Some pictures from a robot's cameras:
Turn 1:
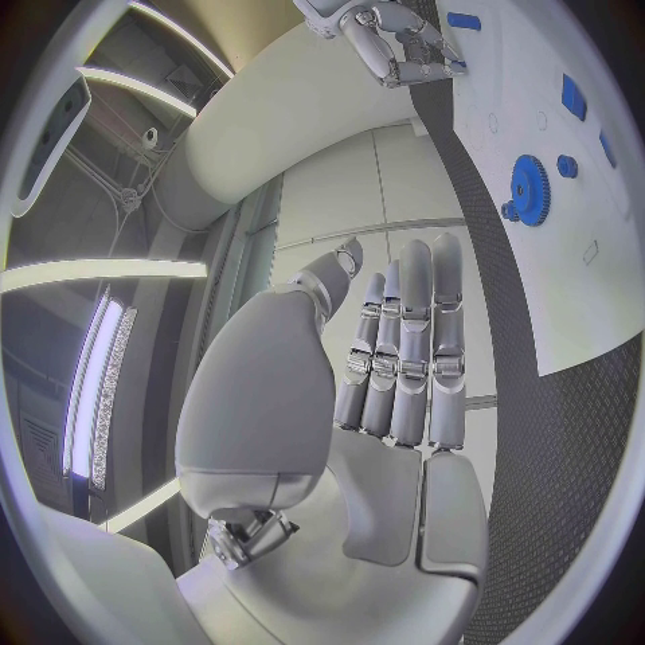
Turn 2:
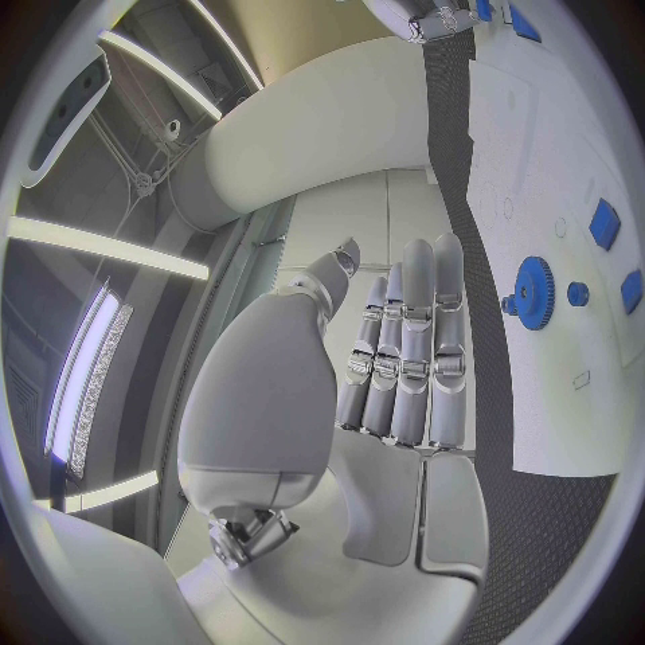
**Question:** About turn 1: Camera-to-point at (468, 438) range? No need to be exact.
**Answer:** 71 cm.

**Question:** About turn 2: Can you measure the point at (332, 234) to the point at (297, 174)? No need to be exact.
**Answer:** 49 cm.

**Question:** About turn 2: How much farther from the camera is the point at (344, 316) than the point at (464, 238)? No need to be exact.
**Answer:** 85 cm.

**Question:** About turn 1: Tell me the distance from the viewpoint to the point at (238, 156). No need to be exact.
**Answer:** 115 cm.

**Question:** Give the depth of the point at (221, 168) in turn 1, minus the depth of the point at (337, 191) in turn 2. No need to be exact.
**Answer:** -42 cm.

